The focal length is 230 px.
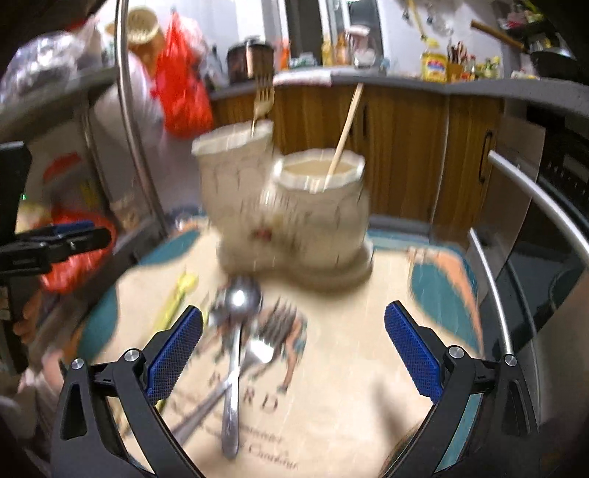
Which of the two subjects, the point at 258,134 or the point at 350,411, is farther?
the point at 258,134

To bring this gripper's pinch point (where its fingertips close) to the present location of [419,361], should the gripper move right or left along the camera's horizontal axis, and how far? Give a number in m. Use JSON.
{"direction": "right", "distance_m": 0.048}

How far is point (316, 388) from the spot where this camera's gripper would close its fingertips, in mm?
80

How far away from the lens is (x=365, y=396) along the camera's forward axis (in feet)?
0.450

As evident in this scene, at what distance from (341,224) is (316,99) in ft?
3.017

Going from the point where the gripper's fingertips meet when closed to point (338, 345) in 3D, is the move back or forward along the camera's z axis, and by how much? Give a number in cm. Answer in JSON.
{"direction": "forward", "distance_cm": 4.9}

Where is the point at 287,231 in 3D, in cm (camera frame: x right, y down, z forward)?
(-0.7, -1.0, 20.0)

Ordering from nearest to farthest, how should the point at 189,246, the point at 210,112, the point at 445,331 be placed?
the point at 445,331, the point at 189,246, the point at 210,112

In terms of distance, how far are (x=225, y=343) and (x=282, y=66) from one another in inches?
68.50

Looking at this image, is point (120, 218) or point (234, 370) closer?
point (234, 370)

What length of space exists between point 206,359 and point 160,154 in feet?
3.113

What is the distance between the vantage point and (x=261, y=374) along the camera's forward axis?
16.3cm

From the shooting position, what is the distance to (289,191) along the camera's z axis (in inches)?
7.03

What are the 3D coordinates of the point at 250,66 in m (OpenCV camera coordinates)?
(-0.233, -0.941, 0.915)

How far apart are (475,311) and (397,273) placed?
10.6cm

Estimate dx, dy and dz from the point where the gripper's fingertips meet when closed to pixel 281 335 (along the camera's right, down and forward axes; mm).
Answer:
(-13, 47, 64)

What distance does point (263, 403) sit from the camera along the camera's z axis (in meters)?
0.141

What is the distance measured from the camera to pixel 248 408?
138 millimetres

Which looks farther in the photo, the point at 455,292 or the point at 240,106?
the point at 240,106

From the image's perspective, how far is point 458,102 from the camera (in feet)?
1.774

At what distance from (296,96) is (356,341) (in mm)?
1023

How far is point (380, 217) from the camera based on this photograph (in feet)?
3.646

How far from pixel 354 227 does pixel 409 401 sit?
0.153 metres

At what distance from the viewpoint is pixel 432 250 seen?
256 millimetres

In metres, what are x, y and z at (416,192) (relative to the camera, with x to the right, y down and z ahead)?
(0.584, -0.243, 0.956)

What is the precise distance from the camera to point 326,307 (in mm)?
213

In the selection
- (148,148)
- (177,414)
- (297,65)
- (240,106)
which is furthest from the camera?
(297,65)
